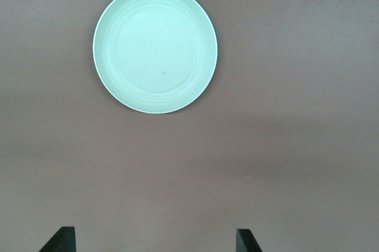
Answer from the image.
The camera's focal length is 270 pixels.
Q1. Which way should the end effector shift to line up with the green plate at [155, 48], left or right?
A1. The answer is left.

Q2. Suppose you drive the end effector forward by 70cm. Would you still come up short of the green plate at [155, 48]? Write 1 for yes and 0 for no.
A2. 0

